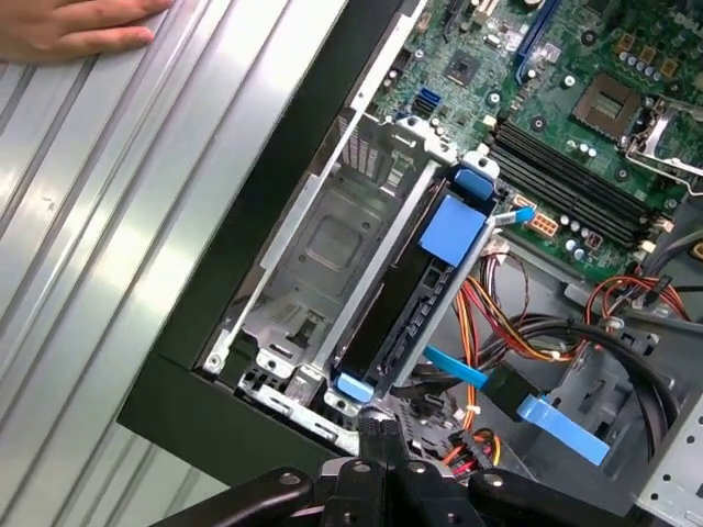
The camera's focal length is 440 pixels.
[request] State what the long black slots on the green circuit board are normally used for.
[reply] Holding memory modules
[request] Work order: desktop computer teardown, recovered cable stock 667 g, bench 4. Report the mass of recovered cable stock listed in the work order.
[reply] The recovered cable stock is listed as 667 g.
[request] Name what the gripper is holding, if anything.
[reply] Nothing
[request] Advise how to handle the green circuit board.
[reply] Hold by its edges, avoiding static
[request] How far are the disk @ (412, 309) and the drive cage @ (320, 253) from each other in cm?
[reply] 16.4 centimetres
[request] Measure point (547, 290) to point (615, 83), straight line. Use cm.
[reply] 16.6 centimetres
